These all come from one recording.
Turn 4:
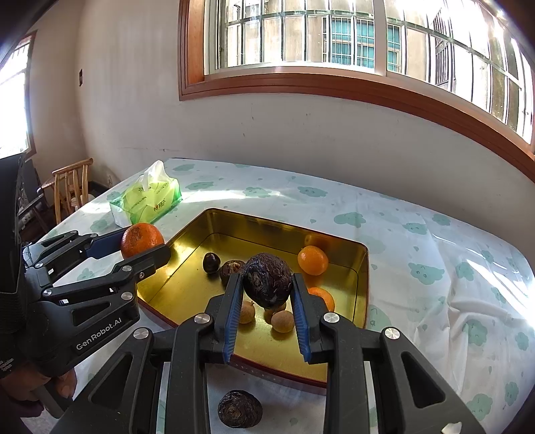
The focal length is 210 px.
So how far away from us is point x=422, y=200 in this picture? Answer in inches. 19.2 inches.
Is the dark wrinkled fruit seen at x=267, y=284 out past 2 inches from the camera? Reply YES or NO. YES.
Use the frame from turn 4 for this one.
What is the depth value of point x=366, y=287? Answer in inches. 7.3 inches.
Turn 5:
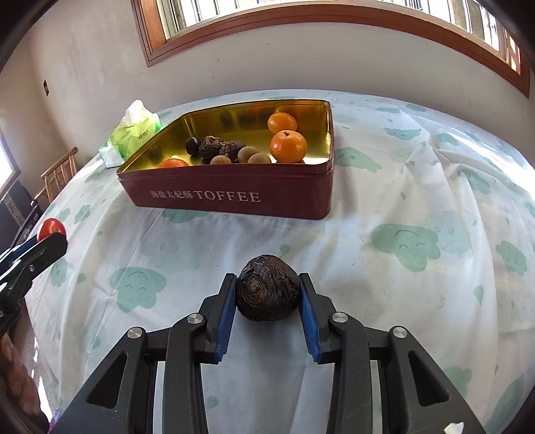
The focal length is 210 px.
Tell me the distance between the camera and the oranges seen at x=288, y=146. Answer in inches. 7.8 inches.
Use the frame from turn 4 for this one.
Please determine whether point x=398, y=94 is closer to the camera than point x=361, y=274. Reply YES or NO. NO.
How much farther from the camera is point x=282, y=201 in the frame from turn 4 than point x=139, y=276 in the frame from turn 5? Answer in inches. 10.4 inches.
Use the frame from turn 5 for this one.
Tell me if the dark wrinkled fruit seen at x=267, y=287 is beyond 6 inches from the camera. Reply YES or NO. NO.
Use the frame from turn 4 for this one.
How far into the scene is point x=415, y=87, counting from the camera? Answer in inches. 15.1 inches.
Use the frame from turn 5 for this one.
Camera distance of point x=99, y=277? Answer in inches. 6.1 inches.
